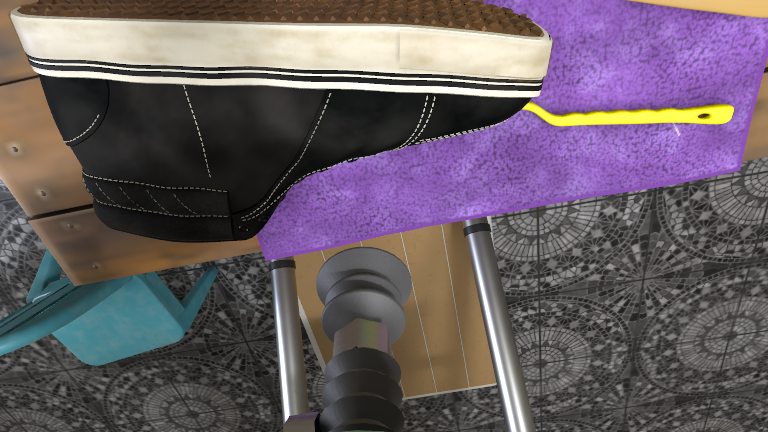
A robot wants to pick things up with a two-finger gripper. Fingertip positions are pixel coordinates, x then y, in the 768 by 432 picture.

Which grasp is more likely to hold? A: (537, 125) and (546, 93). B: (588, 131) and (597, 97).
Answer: B

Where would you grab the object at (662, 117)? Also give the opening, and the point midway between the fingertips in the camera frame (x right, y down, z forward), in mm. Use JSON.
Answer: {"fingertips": [[617, 133], [630, 91]], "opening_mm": 32, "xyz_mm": [175, -75, 344]}

